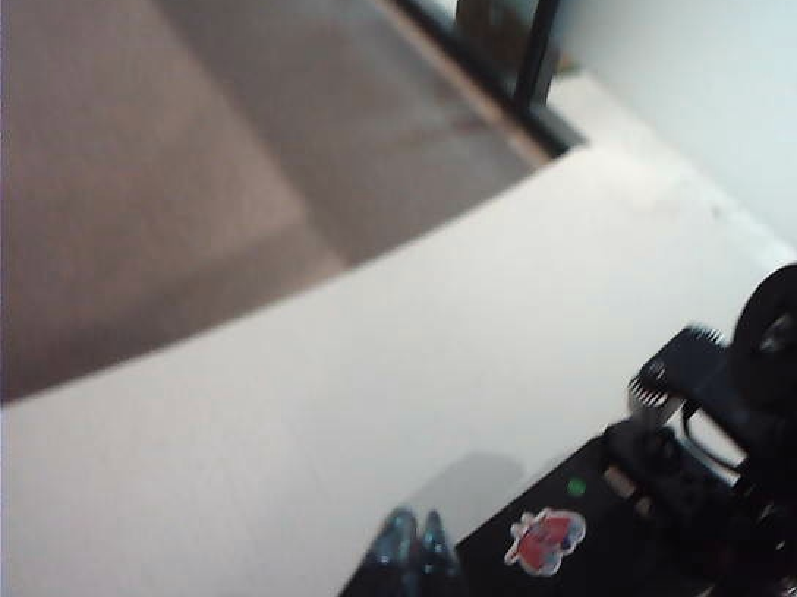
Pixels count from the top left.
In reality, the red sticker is 3.6 centimetres wide.
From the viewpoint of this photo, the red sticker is 37.9 centimetres away.
